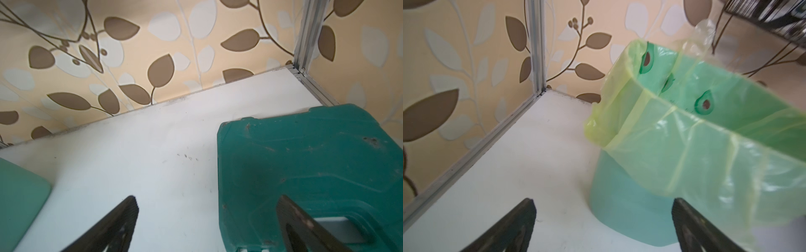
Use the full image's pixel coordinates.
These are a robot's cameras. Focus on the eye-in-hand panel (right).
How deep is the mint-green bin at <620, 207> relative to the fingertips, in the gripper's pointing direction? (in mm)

Approximately 73 mm.

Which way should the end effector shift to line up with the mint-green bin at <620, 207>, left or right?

It's right for the mint-green bin at <620, 207>.

